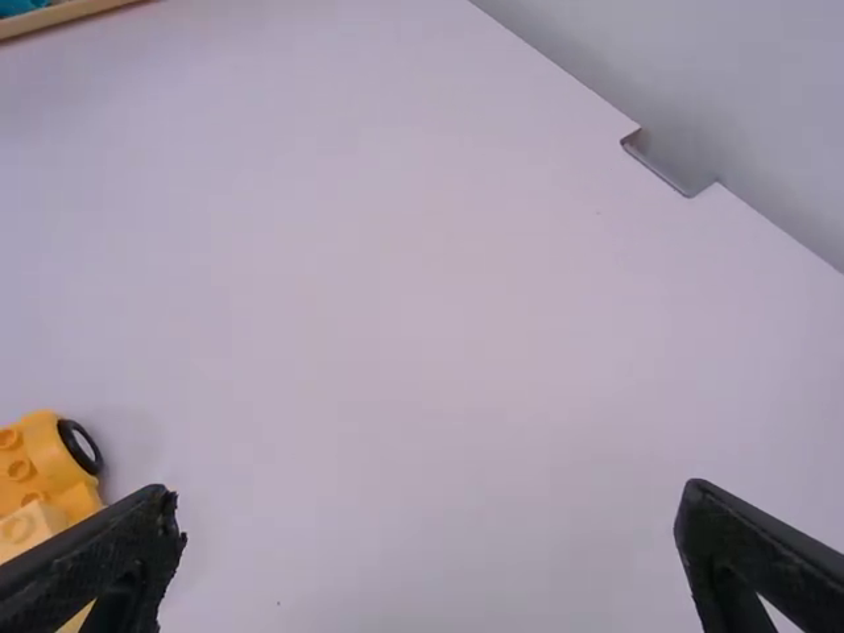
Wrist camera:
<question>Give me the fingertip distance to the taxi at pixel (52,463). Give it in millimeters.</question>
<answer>186</answer>
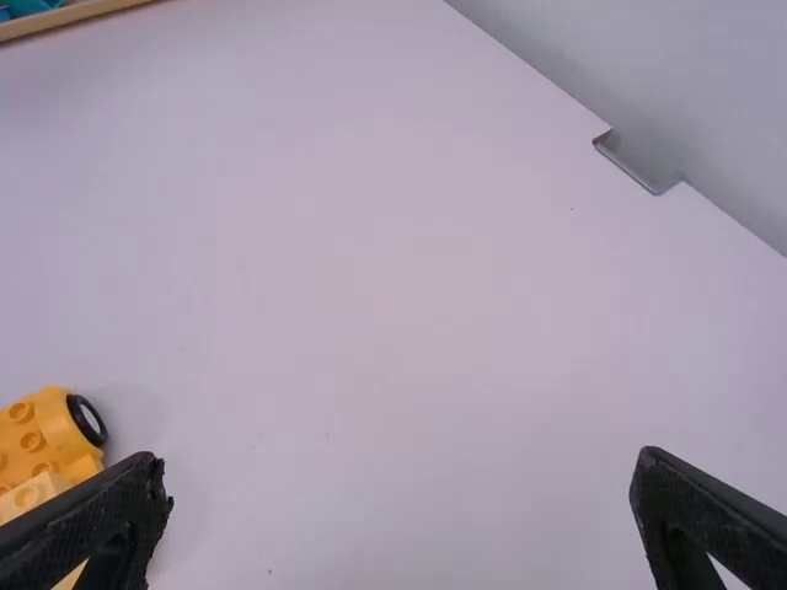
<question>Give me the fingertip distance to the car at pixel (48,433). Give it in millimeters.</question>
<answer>184</answer>
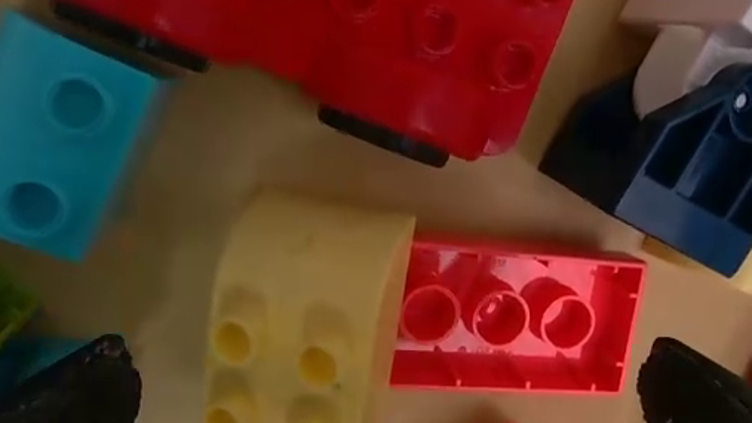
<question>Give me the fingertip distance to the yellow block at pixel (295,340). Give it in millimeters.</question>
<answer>18</answer>
